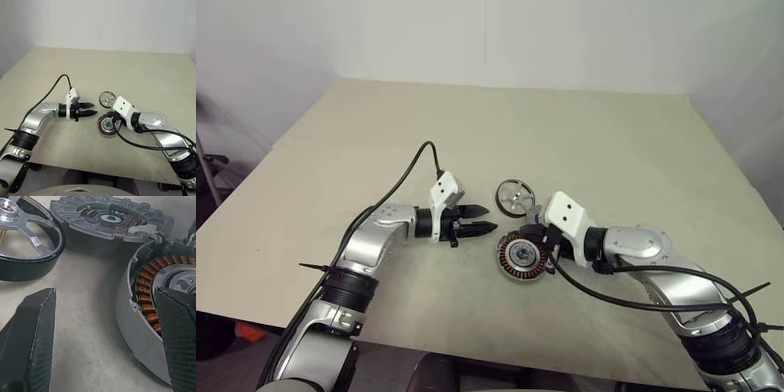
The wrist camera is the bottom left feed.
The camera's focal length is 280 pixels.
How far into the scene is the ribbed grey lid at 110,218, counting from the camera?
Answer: 19.4cm
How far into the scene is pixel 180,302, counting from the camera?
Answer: 8.4cm
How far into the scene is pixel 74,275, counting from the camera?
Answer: 17.0cm
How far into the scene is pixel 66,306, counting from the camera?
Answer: 15.3cm
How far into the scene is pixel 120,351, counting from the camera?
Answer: 14.3cm
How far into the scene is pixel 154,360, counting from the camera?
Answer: 12.9cm
